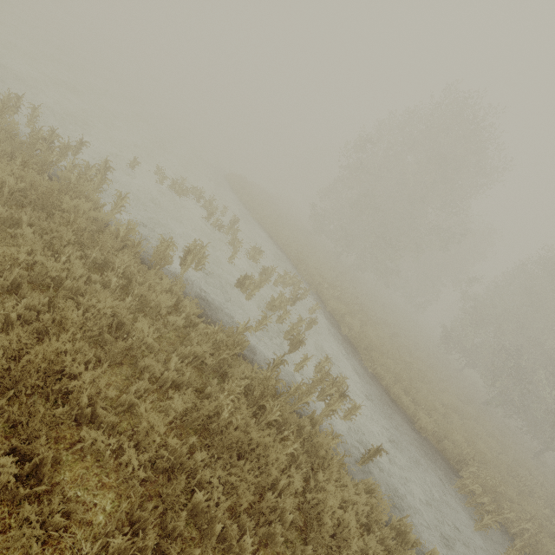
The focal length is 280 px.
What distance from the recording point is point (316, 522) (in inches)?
163

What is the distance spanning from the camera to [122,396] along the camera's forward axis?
12.2ft

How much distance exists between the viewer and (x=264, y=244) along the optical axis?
1673 centimetres

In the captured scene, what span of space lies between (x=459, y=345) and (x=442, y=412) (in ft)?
53.8

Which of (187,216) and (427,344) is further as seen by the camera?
(427,344)

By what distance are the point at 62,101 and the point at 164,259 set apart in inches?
479

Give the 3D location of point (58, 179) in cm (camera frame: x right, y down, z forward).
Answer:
(-560, -250, 710)

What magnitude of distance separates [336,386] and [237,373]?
3411mm

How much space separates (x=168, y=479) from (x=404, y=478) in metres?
6.86

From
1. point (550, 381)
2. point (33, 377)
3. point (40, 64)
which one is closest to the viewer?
point (33, 377)

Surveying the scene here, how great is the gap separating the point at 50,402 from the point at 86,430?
492 millimetres

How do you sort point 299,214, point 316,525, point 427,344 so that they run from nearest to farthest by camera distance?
point 316,525
point 427,344
point 299,214

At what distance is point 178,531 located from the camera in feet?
10.0

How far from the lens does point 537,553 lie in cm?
866

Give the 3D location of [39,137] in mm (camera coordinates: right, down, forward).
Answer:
(-5663, -3332, 6602)

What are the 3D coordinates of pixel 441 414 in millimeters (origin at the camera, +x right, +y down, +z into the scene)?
(7722, 6418, 13039)

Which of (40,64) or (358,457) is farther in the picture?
(40,64)

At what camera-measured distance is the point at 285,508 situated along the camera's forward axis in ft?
13.1

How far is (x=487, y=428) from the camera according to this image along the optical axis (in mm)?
16578

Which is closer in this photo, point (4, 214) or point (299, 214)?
point (4, 214)
